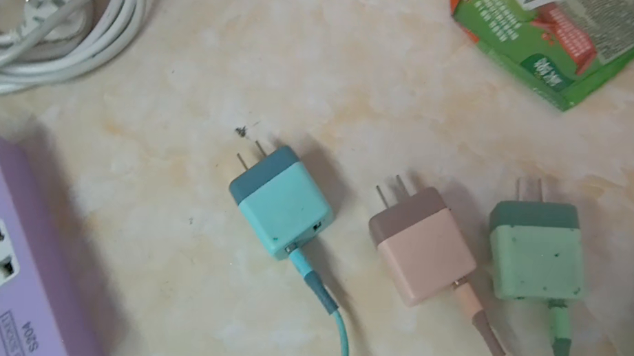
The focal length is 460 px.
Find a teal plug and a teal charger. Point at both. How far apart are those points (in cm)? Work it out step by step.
Teal plug: at (535, 229), depth ≈ 23.2 cm
Teal charger: at (278, 197), depth ≈ 24.9 cm
Difference in the image plane ≈ 13.2 cm
Depth difference = 24.9 - 23.2 = 1.7 cm
Straight-line distance = sqrt(difference in the image plane^2 + depth difference^2) = sqrt(13.2^2 + 1.7^2) = 13.3 cm
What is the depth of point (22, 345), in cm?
22.2
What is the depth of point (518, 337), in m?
0.238
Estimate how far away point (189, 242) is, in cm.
26.9
